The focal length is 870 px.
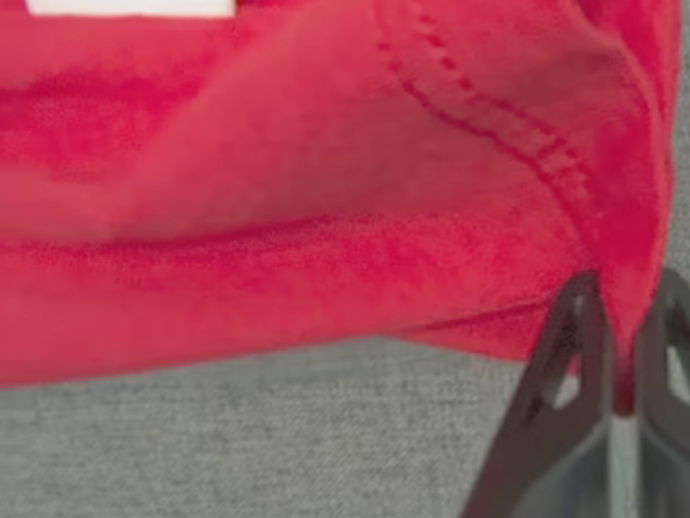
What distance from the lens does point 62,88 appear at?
147 mm

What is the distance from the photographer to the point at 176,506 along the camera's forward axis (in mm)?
161

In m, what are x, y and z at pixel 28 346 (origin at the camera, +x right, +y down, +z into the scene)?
(-0.048, 0.014, 0.155)

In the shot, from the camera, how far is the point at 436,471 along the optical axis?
0.144 metres

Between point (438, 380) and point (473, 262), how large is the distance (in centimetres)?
2.3

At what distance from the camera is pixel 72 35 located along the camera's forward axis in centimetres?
14.4

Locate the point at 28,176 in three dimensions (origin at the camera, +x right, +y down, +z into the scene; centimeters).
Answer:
(-4.8, -1.3, 15.2)

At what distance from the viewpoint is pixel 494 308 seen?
0.424 feet

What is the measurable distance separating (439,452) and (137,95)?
0.239ft

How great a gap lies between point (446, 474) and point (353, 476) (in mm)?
16

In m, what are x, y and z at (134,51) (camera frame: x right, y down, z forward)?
(-0.030, -0.031, 0.141)

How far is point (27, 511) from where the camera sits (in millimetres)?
169

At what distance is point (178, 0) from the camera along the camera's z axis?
0.137 meters

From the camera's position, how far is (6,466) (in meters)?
0.168

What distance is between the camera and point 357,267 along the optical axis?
0.446 feet
